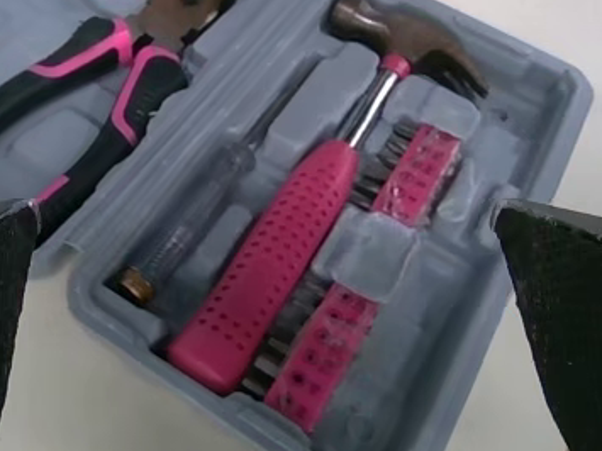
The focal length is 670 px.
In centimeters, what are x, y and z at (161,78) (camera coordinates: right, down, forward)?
(-5.3, -5.6, 24.4)

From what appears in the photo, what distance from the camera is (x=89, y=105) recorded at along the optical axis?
0.237m

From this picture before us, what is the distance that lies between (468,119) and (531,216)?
0.170 m

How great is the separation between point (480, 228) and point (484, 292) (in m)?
0.026

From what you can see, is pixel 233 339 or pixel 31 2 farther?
pixel 31 2

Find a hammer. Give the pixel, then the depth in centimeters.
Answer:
(341, 189), 23.5 centimeters

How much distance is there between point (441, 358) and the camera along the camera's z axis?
21.6 cm

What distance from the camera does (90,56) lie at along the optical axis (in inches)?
9.47

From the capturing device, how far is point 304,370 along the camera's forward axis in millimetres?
201

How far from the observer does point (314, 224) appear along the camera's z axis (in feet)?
0.737

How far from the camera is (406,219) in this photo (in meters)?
0.234

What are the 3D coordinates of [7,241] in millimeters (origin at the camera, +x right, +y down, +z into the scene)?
(-39, 2, 85)

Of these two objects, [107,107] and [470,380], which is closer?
[470,380]

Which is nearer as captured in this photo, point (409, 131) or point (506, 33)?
point (409, 131)

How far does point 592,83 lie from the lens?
30.4 centimetres

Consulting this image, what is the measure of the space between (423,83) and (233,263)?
11.0cm

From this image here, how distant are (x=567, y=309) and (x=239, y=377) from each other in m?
0.124

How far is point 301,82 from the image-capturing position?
0.864ft
